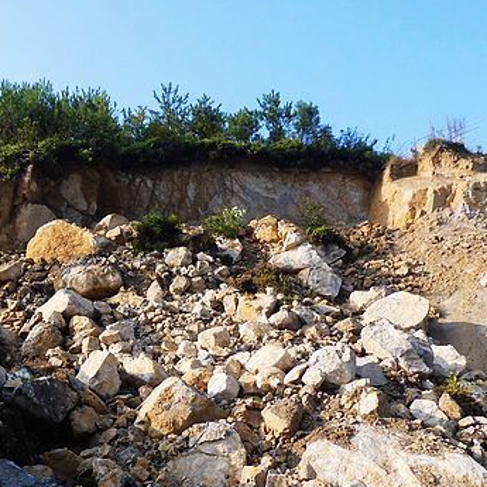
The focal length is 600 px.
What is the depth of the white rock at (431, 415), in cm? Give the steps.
Edge pixels: (411, 401), (452, 429)
Physical span ≈ 45.5 cm
Span in pixels = √((452 - 411)² + (429 - 401)²) = 50 px
Distance = focal length · physical span / span in pixels = 600 · 45.5 / 50 = 546.0 cm
